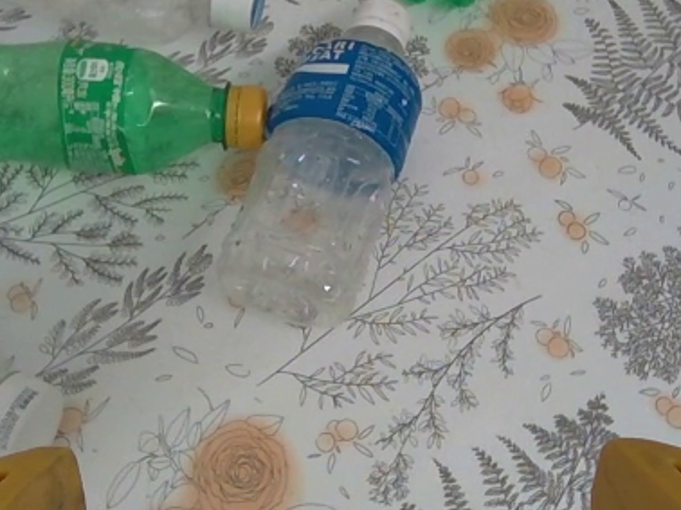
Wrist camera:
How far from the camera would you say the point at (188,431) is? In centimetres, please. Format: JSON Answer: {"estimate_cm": 30.8}
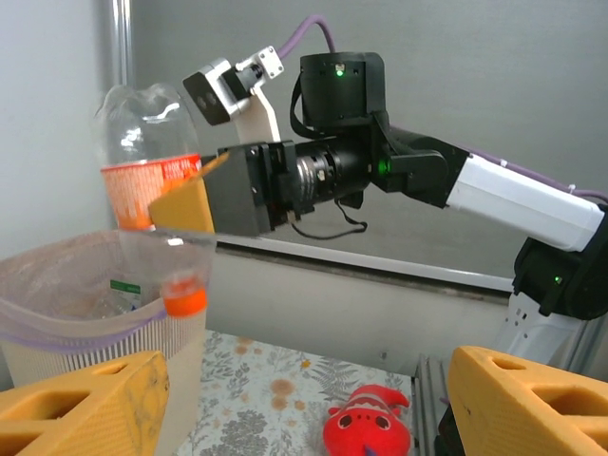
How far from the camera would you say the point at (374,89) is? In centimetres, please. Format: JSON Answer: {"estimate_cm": 31.6}
